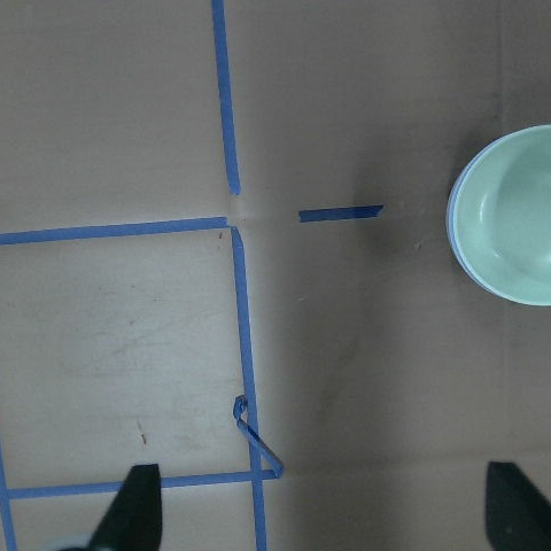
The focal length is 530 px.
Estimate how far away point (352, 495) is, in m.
0.51
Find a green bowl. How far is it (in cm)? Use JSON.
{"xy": [549, 215], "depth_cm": 45.9}
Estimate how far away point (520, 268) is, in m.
0.46
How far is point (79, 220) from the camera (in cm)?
46.5
